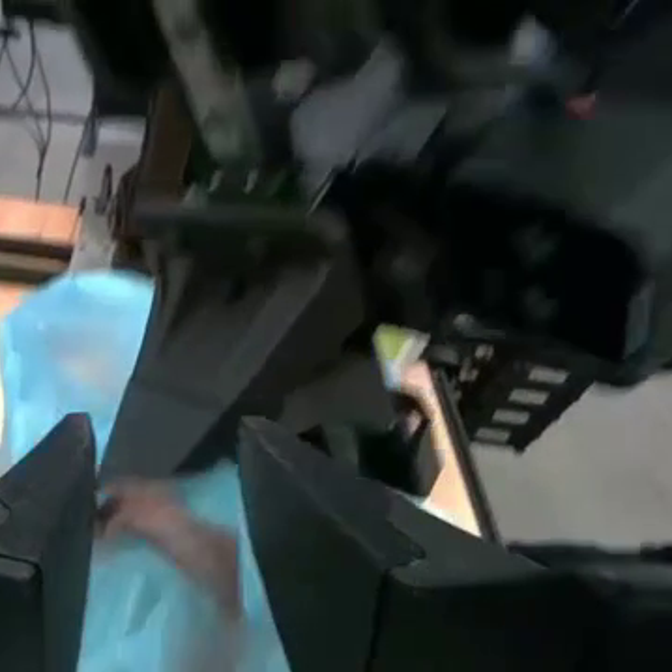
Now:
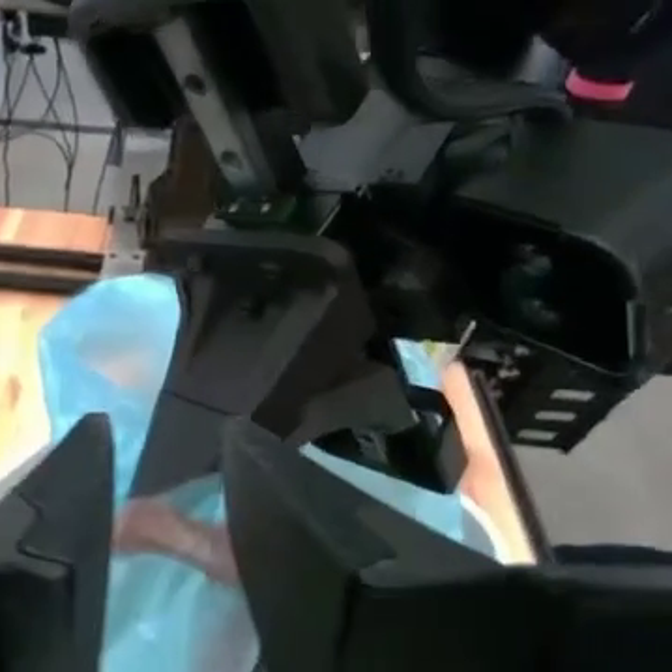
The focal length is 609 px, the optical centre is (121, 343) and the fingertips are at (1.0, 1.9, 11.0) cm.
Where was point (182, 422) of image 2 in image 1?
[152, 413]
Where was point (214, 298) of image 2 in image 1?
[191, 279]
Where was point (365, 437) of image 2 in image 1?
[337, 433]
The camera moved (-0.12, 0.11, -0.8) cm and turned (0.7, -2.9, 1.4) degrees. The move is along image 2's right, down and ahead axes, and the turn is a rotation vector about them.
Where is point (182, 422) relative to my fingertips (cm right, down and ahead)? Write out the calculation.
Match in image 1: (152, 413)
Lens distortion: small
Without the rotation = (152, 413) rotated by (-0.7, 2.9, -1.4) degrees = (185, 420)
Shift in x = 185 - 182 = 3 px, too small to triangulate
Depth ≈ 15.0 cm
Right of the camera = (x - centre x) * depth / focal length = (182 - 121) * 15.0 / 609 = 1.5 cm
Down from the camera = (y - centre y) * depth / focal length = (422 - 343) * 15.0 / 609 = 1.9 cm
From the fingertips = (right, down, depth) - fingertips = (1.5, 1.9, 15.0) - (1.0, 1.9, 11.0) = (0.5, 0.0, 4.0) cm
Would the fingertips close on that exact spot? no
